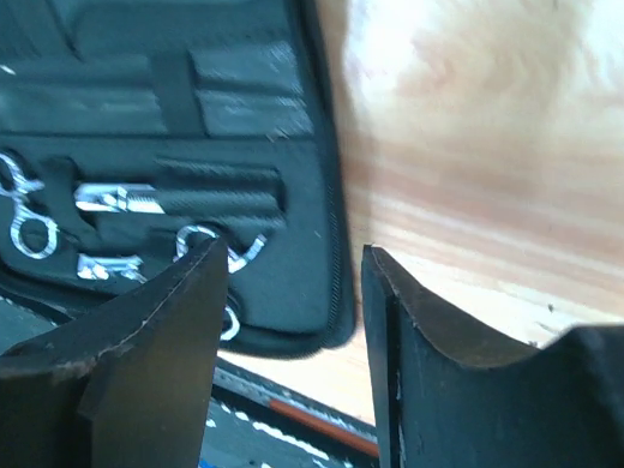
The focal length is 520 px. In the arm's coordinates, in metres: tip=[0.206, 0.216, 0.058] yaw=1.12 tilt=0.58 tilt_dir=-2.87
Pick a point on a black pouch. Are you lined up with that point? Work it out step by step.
Black pouch: pixel (96, 33)
Where the gripper would land: (338, 198)
Error right in the picture: about -0.091 m
Error up in the picture: about 0.053 m
Picture right, in the arm's axes = (cos(yaw), sin(yaw)) = (cos(1.12), sin(1.12)) = (0.436, 0.900)
Picture up, in the arm's axes = (-sin(yaw), cos(yaw)) = (-0.900, 0.436)
Move = error right * picture right + error up * picture up = -0.091 * (0.436, 0.900) + 0.053 * (-0.900, 0.436) = (-0.087, -0.059) m
Target = tip + move = (0.206, 0.216) + (-0.087, -0.059) = (0.119, 0.157) m
Distance to move = sqrt((-0.087)^2 + (-0.059)^2) = 0.105 m
Lined up (within 0.02 m)? 0.105 >= 0.02, so no
